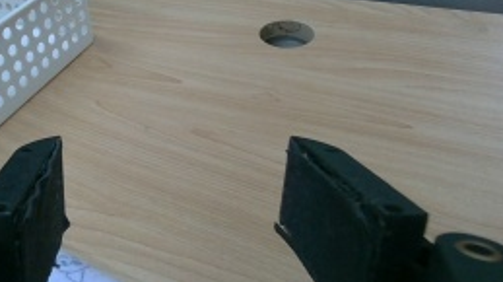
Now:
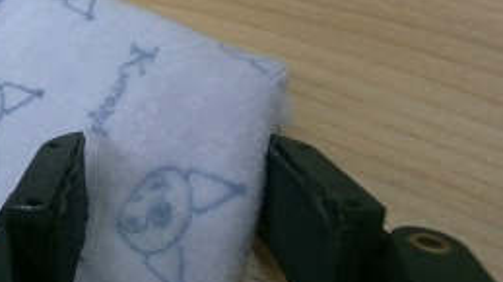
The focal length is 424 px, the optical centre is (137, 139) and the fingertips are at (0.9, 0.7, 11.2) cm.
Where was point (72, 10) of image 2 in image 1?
[71, 281]
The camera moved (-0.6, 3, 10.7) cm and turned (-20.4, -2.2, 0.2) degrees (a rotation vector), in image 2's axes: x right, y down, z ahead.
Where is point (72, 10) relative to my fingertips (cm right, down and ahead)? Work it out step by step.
In image 1: (71, 281)
Lens distortion: small
Without the rotation = (71, 281) rotated by (20.4, 2.2, -0.2) degrees = (91, 125)
Disparity in y = 125 - 10 = 115 px
Pixels from centre = 125 - 139 = -14 px
Depth = (focal length * move down - pixels from centre * move ahead) / disparity = (424 * 3 - (-14) * 10.7) / 115 = (1272 - (-149.8)) / 115 = 1421.8 / 115 = 12.4 cm
Right of the camera = (x - centre x) * depth / focal length = (72 - 137) * 12.4 / 424 = -1.9 cm
Down from the camera = (y - centre y) * depth / focal length = (10 - 139) * 12.4 / 424 = -3.8 cm
From the fingertips = (right, down, depth) - fingertips = (-1.9, -3.8, 12.4) - (0.9, 0.7, 11.2) = (-2.8, -4.5, 1.2) cm
Would the fingertips close on that exact spot? no
